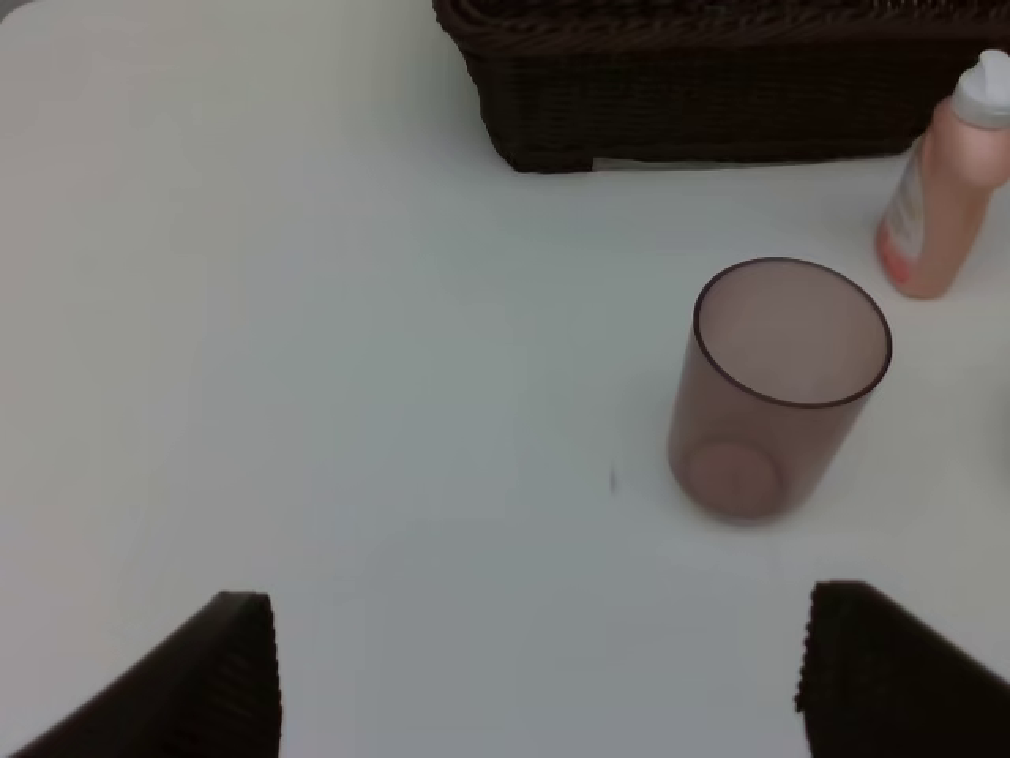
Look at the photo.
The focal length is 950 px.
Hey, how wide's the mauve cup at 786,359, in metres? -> 0.065m or so.
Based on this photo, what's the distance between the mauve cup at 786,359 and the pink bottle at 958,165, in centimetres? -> The distance is about 12.8cm.
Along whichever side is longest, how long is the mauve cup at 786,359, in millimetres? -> Estimated 106mm.
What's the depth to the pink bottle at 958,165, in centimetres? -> Looks like 41.9cm.
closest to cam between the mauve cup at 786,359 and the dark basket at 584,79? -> Looks like the mauve cup.
